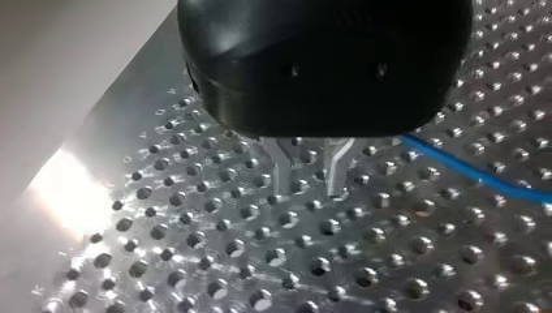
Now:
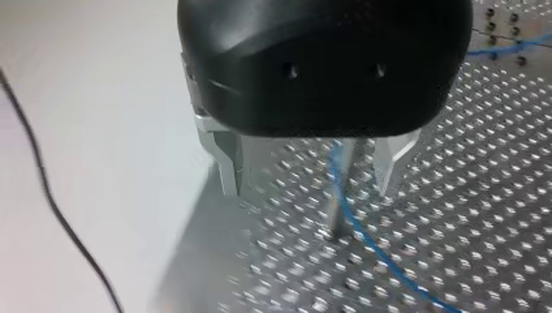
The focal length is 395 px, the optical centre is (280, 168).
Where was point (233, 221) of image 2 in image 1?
[132, 127]
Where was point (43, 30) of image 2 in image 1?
out of view
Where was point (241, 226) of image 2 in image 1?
[140, 131]
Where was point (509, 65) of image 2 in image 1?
out of view
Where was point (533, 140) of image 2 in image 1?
out of view
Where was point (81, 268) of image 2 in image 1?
out of view
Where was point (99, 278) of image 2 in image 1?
out of view
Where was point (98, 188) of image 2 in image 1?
out of view
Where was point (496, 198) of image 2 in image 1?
[496, 67]
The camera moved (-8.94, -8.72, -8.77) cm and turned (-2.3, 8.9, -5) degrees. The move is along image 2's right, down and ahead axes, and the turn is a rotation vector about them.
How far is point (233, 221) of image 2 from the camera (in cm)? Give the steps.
In image 1: (132, 127)
Lens distortion: small
Without the rotation = (132, 127) rotated by (2.3, -8.9, 5) degrees = (61, 91)
Parallax in x = 61 - 233 = -172 px
Pixels from centre = 61 - 280 = -219 px
Depth = (focal length * move right - pixels from centre * move ahead) / parallax = (395 * (-8.94) - (-219) * (-8.77)) / (-172) = (-3531.3 - 1920.63) / (-172) = -5451.93 / (-172) = 31.7 cm
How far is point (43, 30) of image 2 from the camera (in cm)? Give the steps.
In image 1: out of view, so can't triangulate
Depth ~ 45.0 cm
